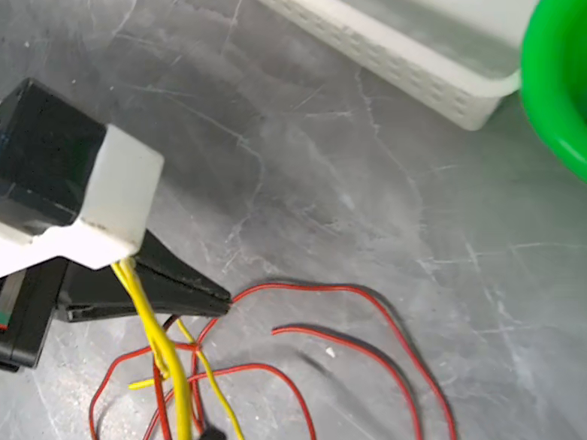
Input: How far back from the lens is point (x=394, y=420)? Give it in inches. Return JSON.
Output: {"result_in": 12.8}
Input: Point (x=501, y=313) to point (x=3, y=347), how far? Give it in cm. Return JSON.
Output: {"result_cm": 27.2}
